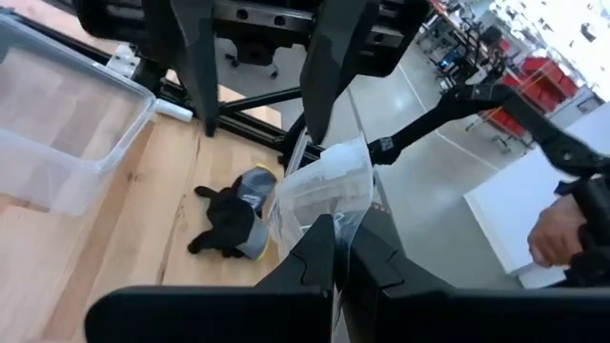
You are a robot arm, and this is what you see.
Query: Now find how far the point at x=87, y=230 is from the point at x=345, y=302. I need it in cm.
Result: 50.0 cm
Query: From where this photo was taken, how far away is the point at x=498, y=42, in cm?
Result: 456.4 cm
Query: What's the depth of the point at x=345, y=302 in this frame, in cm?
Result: 8.7 cm
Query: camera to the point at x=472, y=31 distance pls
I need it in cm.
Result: 483.7 cm
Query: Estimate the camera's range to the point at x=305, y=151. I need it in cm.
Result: 84.7 cm
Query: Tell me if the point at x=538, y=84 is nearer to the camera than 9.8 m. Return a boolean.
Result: True
